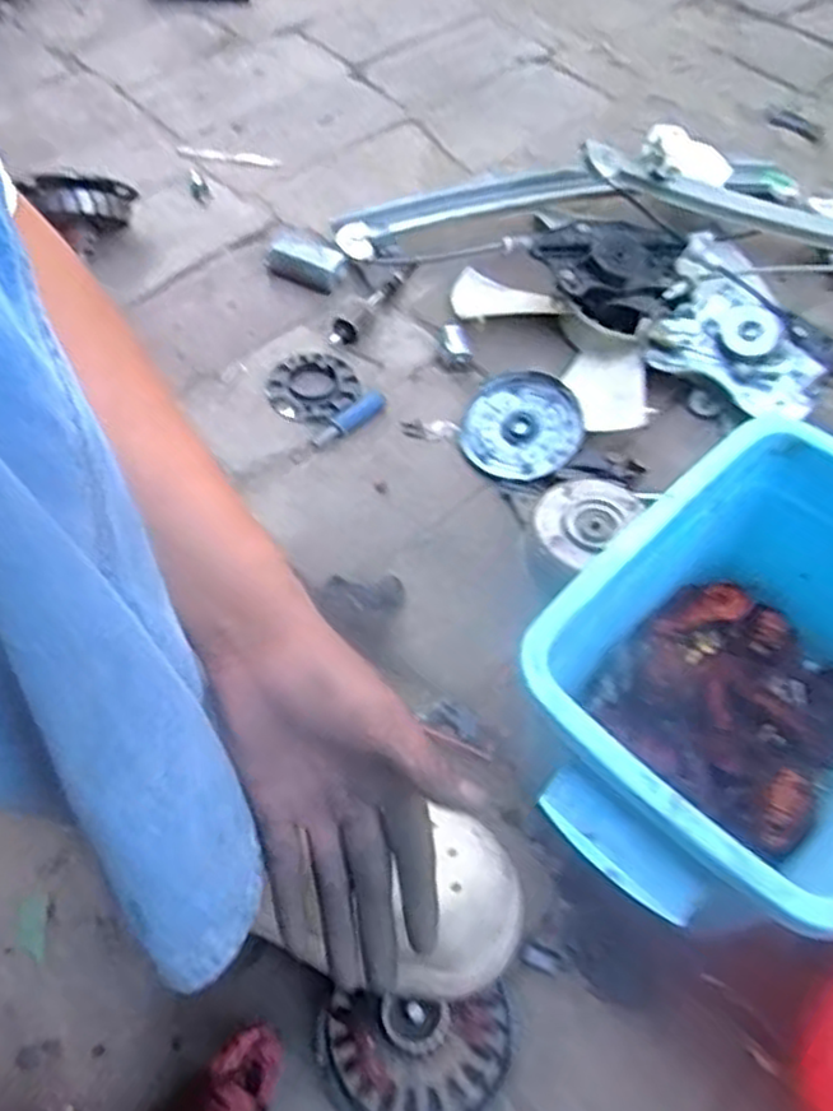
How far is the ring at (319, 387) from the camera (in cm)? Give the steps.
Edges: (264, 387), (362, 387)
Physical size ≈ 8.4 cm
Size in the image = 362 - 264 = 98 px
Focal length ≈ 870 px
Depth = focal length * physical size / size in the image = 870 * 8.4 / 98 = 74.6 cm
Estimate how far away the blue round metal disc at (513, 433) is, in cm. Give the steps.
Edges: (458, 431), (585, 431)
Physical size ≈ 10.5 cm
Size in the image = 585 - 458 = 127 px
Depth = focal length * physical size / size in the image = 870 * 10.5 / 127 = 71.9 cm
